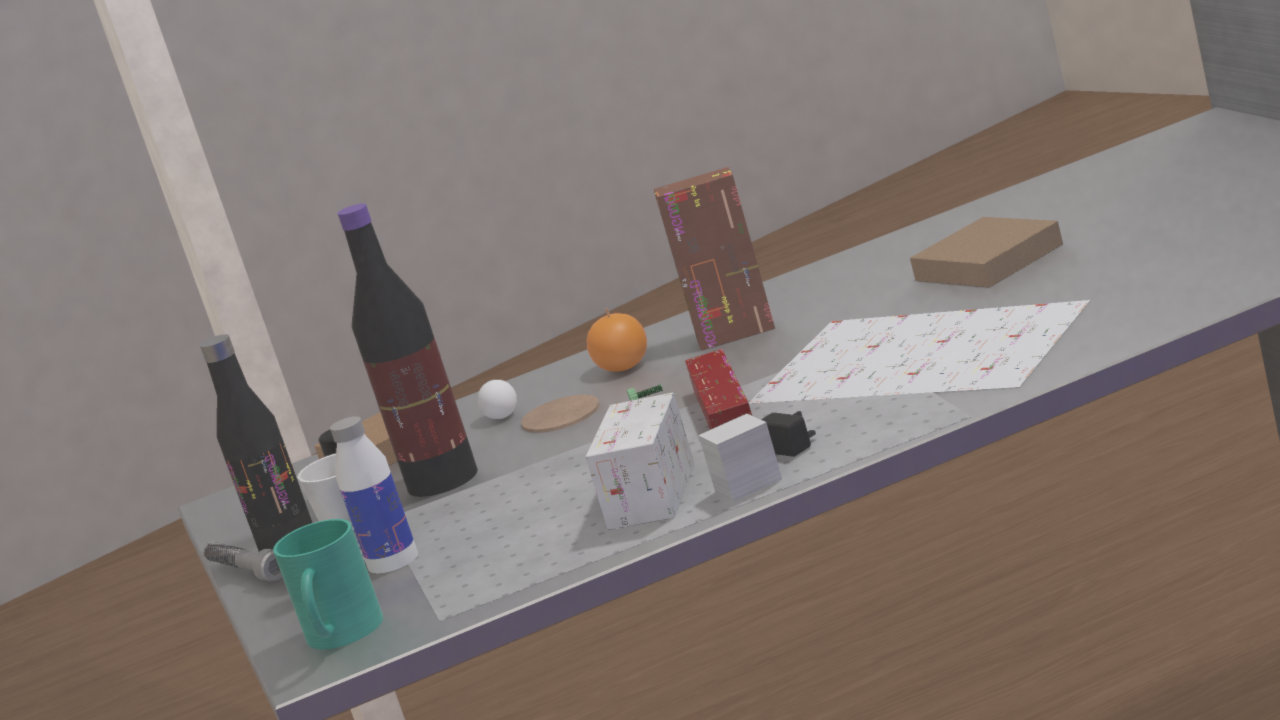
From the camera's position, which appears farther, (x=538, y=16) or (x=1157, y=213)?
(x=538, y=16)

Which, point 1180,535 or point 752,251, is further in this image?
point 1180,535

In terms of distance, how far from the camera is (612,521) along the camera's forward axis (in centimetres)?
209.6

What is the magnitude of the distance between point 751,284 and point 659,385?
173 mm

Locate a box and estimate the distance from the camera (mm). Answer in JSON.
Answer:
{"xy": [640, 461], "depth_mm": 2068}

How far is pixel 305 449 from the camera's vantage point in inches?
135.74

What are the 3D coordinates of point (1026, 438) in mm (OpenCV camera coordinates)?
(740, 150, 4350)

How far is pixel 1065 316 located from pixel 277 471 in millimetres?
800

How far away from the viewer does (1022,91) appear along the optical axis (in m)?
6.531

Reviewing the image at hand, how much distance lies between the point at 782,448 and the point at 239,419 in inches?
20.82

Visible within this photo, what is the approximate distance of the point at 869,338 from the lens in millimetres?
2386

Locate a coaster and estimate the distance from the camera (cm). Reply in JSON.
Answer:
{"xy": [560, 413], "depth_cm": 242.7}

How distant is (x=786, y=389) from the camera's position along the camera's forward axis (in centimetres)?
231.3

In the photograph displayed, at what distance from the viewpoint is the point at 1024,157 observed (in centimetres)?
610.2

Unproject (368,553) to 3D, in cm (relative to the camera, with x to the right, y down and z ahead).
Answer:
(-25.7, 18.3, 215.5)

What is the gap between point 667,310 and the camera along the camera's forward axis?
572.4 centimetres

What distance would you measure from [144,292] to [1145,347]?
134.57 inches

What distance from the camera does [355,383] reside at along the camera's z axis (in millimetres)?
5486

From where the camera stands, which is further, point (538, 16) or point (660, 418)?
point (538, 16)
